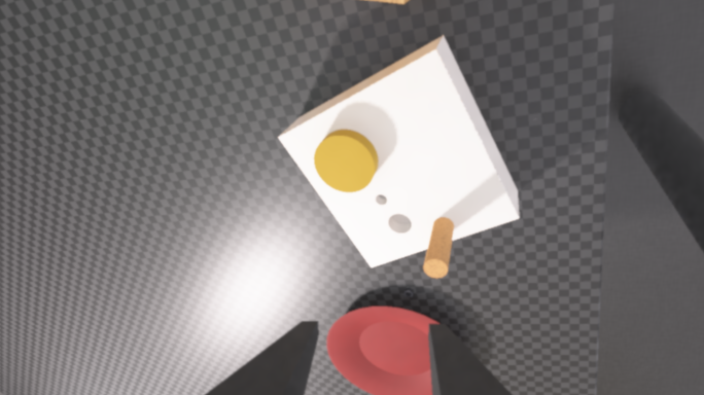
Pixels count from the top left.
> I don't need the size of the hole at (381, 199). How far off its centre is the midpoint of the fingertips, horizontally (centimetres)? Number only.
6.3
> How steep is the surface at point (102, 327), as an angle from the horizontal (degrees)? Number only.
0
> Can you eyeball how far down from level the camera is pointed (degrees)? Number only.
55
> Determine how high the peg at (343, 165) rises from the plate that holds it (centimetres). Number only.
1.3
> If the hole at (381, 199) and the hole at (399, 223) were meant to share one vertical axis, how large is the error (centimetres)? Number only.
2.8
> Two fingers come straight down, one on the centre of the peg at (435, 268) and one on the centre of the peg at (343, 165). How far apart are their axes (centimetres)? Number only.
9.7
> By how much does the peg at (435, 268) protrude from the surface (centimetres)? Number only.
5.6
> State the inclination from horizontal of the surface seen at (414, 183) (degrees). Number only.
0
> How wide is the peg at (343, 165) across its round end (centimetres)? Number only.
5.0
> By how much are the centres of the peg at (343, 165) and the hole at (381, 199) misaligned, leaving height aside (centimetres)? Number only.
4.5
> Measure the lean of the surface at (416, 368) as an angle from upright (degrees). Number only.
90
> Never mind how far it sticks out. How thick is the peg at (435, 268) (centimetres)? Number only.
1.8
